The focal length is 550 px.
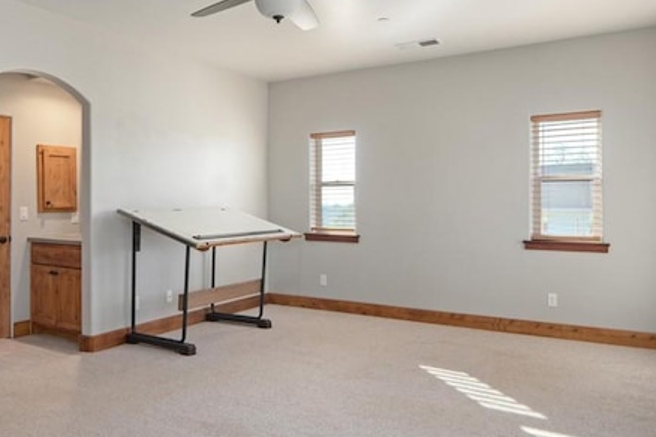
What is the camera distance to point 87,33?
14.7 feet

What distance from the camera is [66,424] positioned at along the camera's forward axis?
119 inches

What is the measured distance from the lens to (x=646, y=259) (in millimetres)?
4848

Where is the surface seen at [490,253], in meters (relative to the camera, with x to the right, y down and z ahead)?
(1.58, 0.34, 5.48)

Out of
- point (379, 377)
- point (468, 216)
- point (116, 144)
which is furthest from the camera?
point (468, 216)

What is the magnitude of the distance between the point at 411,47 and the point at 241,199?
251 cm

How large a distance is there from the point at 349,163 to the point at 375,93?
823mm

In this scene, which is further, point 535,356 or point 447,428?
point 535,356

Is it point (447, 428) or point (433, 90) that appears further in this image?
point (433, 90)

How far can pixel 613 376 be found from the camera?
4.05 meters

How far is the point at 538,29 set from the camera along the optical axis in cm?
479

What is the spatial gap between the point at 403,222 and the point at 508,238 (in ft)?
3.55

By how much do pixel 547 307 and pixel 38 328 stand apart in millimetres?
4820

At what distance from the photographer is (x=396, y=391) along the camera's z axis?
3685mm

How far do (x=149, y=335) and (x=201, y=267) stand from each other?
1.17 m

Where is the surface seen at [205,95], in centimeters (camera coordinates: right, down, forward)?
(-129, -130, 580)

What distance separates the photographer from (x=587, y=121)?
5089 millimetres

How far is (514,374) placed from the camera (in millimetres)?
4071

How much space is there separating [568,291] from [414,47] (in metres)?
2.66

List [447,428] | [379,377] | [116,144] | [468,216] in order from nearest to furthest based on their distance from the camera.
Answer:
[447,428] < [379,377] < [116,144] < [468,216]

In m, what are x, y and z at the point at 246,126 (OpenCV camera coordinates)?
(-0.96, -1.07, 6.44)

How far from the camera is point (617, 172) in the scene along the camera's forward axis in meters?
4.93

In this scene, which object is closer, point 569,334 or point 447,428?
point 447,428
